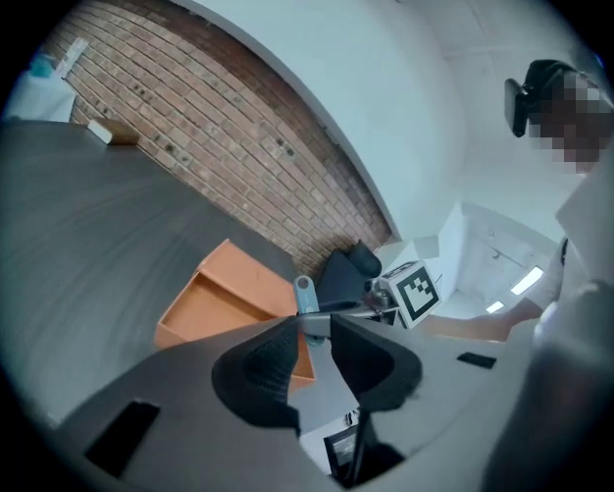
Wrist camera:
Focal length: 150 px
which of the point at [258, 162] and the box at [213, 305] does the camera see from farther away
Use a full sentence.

Ranking the point at [258, 162] and the box at [213, 305] by depth, the farther comes out as the point at [258, 162].

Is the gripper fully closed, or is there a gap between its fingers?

Slightly open, with a gap

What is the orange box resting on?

The orange box is on a dark grey table.

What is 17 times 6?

102

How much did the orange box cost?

I can't tell the orange box's price from a photo.

